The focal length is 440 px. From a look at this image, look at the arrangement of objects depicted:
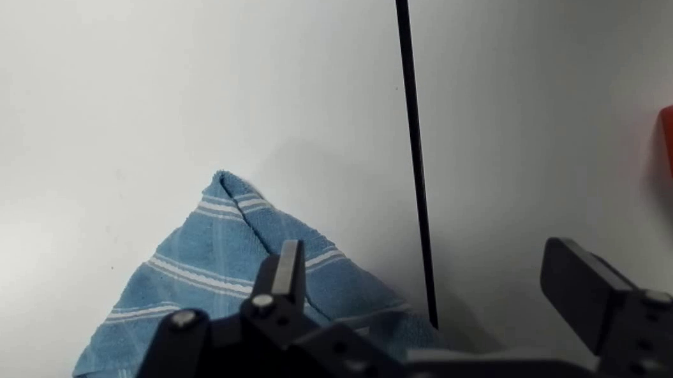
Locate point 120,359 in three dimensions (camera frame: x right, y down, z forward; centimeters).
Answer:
(-21.8, 17.3, 43.5)

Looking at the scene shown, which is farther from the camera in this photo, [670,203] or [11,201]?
[11,201]

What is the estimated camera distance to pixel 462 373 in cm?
8.0

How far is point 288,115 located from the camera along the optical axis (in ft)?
1.099

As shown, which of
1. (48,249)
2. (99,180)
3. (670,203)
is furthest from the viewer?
(48,249)

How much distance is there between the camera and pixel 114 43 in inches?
13.82

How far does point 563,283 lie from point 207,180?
0.948ft

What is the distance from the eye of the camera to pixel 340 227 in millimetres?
350

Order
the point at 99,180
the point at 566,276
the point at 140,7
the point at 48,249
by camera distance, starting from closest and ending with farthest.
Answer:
1. the point at 566,276
2. the point at 140,7
3. the point at 99,180
4. the point at 48,249

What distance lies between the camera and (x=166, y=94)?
353 millimetres

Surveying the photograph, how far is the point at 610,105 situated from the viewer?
0.943 feet

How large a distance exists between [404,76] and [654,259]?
0.218m

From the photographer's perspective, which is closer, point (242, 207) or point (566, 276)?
point (566, 276)

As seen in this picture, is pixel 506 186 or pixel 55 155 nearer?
pixel 506 186

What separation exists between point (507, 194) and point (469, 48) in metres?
0.106

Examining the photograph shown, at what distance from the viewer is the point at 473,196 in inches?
12.66

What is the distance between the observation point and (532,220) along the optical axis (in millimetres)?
317

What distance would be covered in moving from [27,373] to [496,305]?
1.645ft

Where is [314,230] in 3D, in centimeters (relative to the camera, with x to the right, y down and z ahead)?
(-1.7, 3.3, 35.0)

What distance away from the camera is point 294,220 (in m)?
0.343

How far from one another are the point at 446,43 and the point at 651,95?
0.134 metres

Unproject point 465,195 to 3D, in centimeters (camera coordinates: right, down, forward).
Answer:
(9.5, 0.5, 32.3)

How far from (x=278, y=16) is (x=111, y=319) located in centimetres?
32.2
